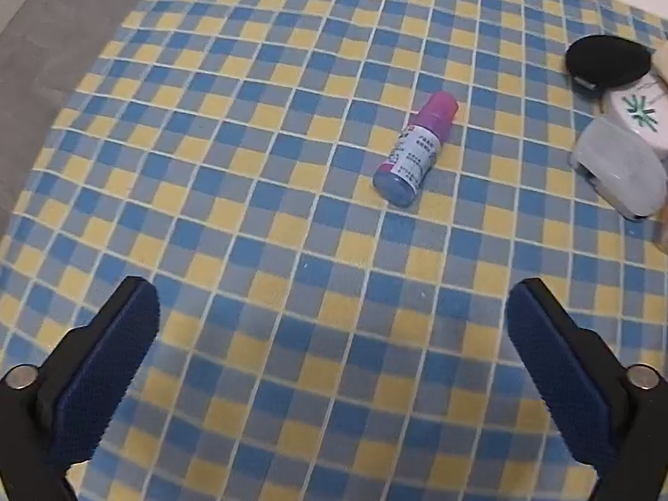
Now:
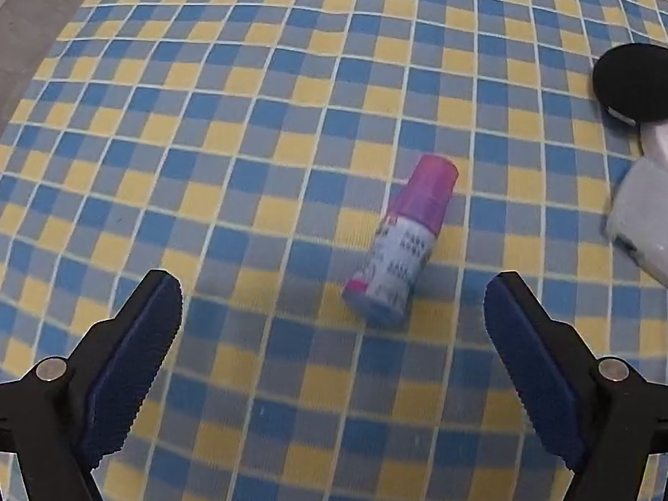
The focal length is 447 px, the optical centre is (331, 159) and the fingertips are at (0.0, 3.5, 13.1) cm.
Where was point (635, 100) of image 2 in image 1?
[596, 71]
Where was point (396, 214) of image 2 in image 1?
[413, 125]
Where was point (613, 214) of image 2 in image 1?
[576, 151]
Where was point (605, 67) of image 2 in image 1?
[575, 49]
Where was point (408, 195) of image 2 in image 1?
[422, 115]
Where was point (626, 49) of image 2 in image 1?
[595, 38]
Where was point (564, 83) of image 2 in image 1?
[543, 60]
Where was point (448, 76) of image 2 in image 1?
[454, 48]
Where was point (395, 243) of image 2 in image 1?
[412, 142]
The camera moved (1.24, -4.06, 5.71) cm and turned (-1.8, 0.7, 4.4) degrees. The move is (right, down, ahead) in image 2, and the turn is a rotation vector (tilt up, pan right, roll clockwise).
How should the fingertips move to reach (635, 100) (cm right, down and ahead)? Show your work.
Match in image 1: (596, 71)
Lens distortion: too large to triangulate
Depth by eye: about 15.2 cm
Right of the camera: about 12.5 cm
Down from the camera: about -2.4 cm
Offset = (right, down, depth) - fingertips = (12.5, -2.4, 15.2) - (0.0, 3.5, 13.1) = (12.5, -5.9, 2.1) cm
Between the fingers? no
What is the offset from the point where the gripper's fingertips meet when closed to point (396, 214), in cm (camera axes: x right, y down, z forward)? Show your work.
Match in image 1: (413, 125)
Lens distortion: small
Corrected for the turn = (413, 125) rotated by (1.8, -0.7, -4.4) degrees = (404, 105)
Shift in y = 105 - 214 = -109 px
Pixels from centre = 105 - 159 = -54 px
Depth = (focal length * move down - pixels from centre * move ahead) / shift = (447 * (-4.06) - (-54) * 5.71) / (-109) = (-1814.82 - (-308.34)) / (-109) = -1506.48 / (-109) = 13.8 cm
Right of the camera = (x - centre x) * depth / focal length = (396 - 331) * 13.8 / 447 = 2.0 cm
Down from the camera = (y - centre y) * depth / focal length = (214 - 159) * 13.8 / 447 = 1.7 cm
Offset = (right, down, depth) - fingertips = (2.0, 1.7, 13.8) - (0.0, 3.5, 13.1) = (2.0, -1.8, 0.7) cm
Between the fingers? maybe
